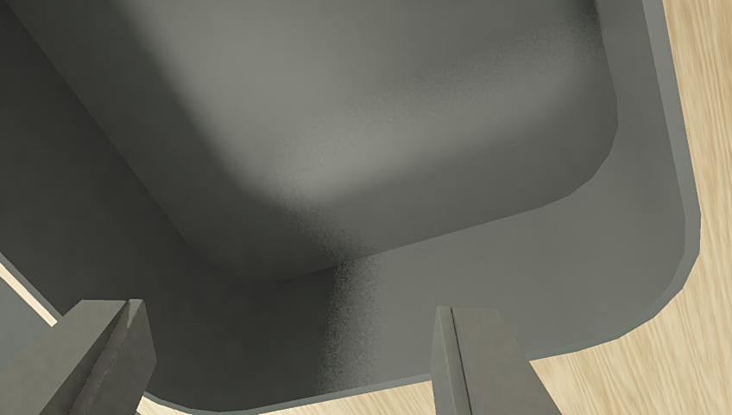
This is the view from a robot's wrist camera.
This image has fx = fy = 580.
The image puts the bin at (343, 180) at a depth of 25 cm.
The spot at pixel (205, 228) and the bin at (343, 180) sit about 7 cm from each other.
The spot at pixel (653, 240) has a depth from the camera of 18 cm.
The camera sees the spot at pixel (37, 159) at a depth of 21 cm.
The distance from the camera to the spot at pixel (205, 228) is 27 cm.
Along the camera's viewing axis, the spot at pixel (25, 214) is 20 cm out.
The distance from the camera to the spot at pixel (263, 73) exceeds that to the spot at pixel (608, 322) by 4 cm.
